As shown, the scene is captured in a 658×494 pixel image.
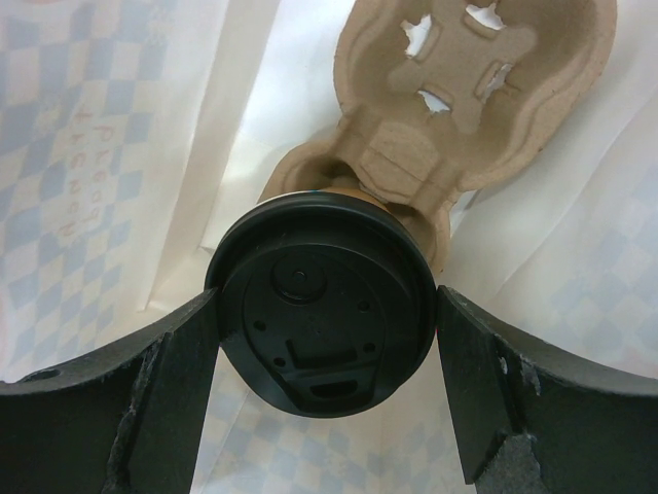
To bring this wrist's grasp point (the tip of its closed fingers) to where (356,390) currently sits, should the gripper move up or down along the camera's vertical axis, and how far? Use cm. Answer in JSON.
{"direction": "down", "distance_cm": 3.4}

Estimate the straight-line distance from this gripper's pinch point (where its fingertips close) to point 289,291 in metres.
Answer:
0.02

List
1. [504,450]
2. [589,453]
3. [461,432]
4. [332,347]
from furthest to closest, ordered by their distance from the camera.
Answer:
[332,347] > [461,432] > [504,450] > [589,453]

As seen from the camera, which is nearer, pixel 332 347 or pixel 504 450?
pixel 504 450

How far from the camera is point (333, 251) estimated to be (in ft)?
0.41

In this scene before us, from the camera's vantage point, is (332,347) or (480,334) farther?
(332,347)

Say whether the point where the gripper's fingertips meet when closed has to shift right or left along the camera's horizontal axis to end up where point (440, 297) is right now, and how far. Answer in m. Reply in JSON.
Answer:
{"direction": "right", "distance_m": 0.039}

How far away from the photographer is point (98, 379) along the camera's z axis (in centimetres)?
7.1

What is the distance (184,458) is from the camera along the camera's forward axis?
0.11m

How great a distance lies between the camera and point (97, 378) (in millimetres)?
71

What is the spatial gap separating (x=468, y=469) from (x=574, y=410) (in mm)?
63

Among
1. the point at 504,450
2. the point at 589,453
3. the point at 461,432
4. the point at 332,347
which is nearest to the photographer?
the point at 589,453

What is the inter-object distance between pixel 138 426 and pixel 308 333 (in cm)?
6.7

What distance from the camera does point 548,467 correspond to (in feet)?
0.24

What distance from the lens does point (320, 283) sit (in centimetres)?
13.6

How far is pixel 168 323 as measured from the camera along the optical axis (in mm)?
108

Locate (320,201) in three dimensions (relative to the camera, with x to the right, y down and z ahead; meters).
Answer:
(-0.005, -0.015, 0.132)

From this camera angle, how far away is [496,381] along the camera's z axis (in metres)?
0.10

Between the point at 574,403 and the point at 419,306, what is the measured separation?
0.251ft

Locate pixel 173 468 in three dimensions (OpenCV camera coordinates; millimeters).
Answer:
(-41, 56, 102)

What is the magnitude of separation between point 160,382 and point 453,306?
0.284 ft

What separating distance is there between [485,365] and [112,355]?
8.8 cm

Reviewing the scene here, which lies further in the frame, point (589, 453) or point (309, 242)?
point (309, 242)

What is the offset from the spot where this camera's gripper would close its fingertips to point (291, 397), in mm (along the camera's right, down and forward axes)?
(-15, 37, 2)

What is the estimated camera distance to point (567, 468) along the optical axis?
0.07 metres

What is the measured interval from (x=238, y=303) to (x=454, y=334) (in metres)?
0.07

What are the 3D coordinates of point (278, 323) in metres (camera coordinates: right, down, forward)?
(-0.020, 0.026, 0.142)
